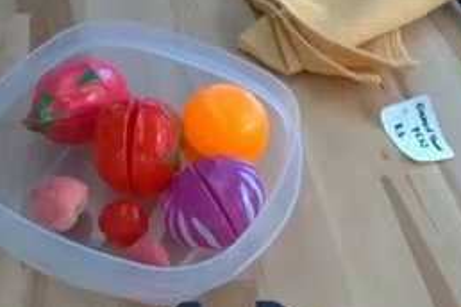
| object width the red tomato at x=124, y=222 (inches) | 1 |
